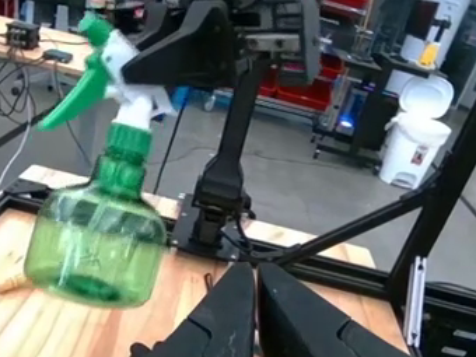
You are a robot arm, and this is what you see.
Relative to my gripper, is the green spray bottle on the left or the right?
(A) right
(B) left

B

Looking down the gripper's axis, how far ahead of the tips is the green spray bottle?
(A) 6.0 in
(B) 17.2 in
(C) 10.2 in

A

